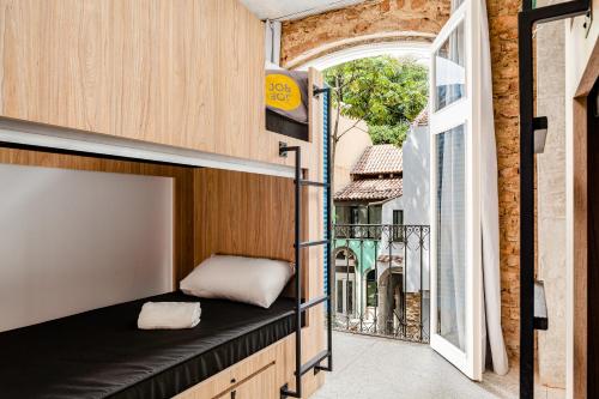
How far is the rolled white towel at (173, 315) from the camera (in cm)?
202.7
